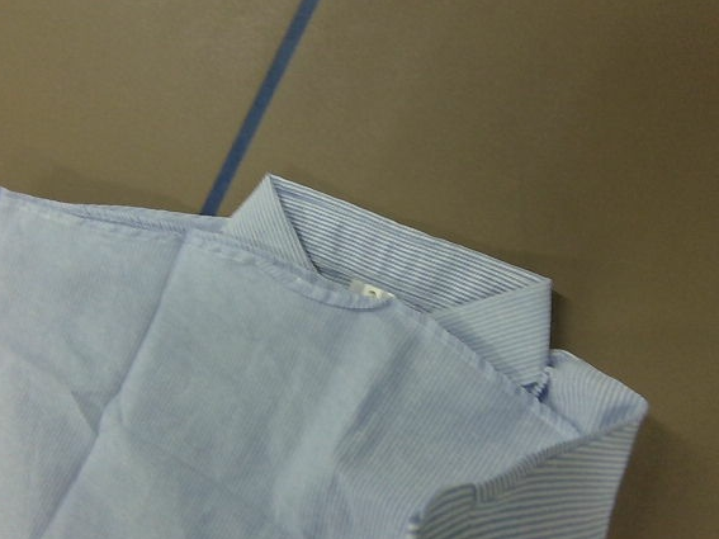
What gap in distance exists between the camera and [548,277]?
0.994 feet

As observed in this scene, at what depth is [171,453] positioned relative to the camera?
1.105 feet

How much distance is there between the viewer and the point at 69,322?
1.199ft

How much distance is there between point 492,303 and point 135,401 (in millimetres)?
215

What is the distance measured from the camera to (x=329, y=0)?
345mm

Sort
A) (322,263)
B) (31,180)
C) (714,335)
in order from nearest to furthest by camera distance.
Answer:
1. (714,335)
2. (322,263)
3. (31,180)

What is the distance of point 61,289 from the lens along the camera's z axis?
1.218ft

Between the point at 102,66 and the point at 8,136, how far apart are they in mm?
87

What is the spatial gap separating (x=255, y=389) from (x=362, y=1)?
23.0 centimetres

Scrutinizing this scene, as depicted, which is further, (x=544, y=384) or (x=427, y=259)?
(x=427, y=259)

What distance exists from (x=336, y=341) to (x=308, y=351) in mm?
17

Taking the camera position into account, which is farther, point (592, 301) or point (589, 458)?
point (592, 301)

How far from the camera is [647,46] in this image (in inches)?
11.66

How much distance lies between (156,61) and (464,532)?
333 millimetres

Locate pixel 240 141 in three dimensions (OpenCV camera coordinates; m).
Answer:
(-0.072, -0.078, 0.355)

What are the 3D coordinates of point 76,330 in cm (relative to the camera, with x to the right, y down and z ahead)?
(-17.6, 3.8, 36.3)

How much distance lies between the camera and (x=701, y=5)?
290 mm

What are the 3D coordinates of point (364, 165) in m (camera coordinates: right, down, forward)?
(0.003, -0.059, 0.333)

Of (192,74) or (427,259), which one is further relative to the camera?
(192,74)

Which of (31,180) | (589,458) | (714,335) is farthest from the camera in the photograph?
(31,180)

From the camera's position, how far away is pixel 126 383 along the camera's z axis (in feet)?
1.15

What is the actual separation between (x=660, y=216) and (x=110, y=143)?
12.90 inches

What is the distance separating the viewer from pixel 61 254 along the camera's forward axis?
0.38 meters
